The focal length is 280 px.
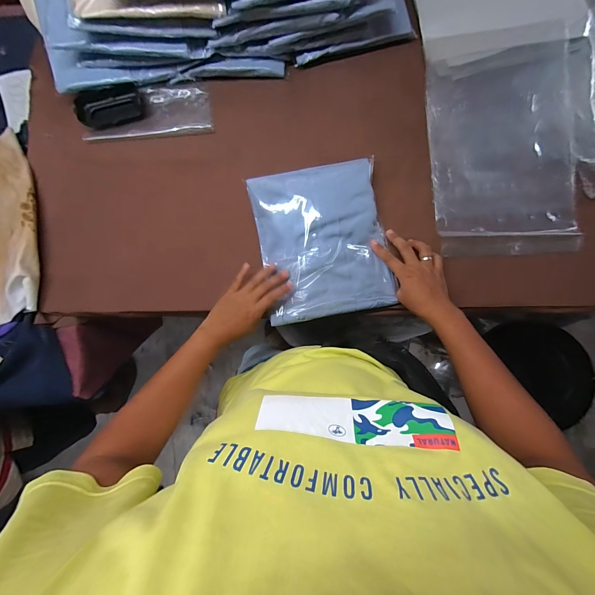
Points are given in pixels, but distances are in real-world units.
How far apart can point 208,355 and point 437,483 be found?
33.0 cm

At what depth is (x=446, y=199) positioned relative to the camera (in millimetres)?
496

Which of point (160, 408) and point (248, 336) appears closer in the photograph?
point (160, 408)

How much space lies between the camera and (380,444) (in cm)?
21.1

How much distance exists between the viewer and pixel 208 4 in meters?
0.416

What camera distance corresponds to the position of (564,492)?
0.240 meters

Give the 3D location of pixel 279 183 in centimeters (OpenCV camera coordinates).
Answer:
(-3.0, -19.1, 47.4)

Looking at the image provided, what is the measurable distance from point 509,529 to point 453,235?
43.1cm

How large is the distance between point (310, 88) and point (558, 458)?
25.70 inches

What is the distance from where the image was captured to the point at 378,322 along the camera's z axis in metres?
0.658

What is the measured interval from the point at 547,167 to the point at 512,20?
0.282m

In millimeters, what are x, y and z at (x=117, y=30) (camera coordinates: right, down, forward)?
(-279, -414, 437)

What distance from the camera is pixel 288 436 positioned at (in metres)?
0.202

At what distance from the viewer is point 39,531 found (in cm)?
17.8

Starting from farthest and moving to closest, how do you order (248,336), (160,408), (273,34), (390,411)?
1. (248,336)
2. (273,34)
3. (160,408)
4. (390,411)

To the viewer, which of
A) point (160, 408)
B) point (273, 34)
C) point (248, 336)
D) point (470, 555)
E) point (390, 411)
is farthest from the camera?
point (248, 336)

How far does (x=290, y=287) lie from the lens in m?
0.460

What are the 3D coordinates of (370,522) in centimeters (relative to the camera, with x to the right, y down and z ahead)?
(4.1, 12.6, 15.8)

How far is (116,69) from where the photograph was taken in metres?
0.496

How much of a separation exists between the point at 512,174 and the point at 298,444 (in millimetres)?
574

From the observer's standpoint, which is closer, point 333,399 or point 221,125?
point 333,399

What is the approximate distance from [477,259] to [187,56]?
602mm

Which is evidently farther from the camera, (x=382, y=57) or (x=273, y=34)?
(x=382, y=57)
